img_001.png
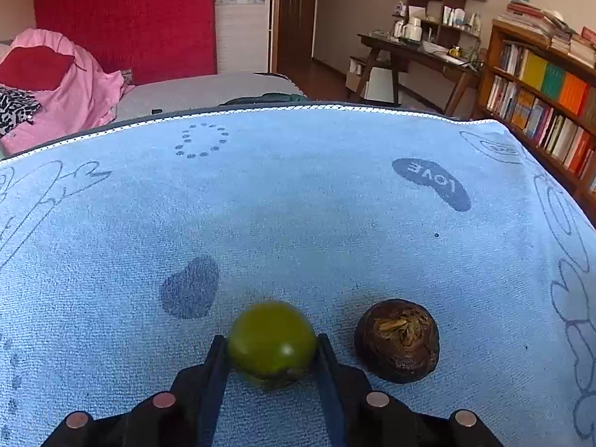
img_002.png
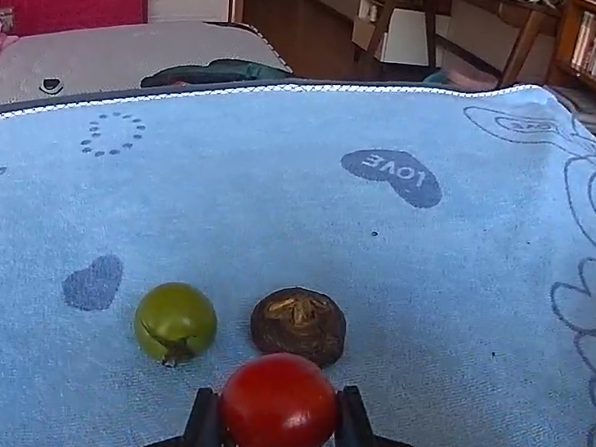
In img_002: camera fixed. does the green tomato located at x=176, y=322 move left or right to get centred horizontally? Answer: right
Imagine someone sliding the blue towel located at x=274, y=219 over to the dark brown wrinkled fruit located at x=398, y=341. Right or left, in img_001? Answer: right
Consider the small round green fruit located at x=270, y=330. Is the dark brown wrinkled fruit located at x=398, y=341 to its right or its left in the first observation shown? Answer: right
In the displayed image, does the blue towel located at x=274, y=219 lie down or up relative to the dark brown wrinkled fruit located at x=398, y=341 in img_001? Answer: up
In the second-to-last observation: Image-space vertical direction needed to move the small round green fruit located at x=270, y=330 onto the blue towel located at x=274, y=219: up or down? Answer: up
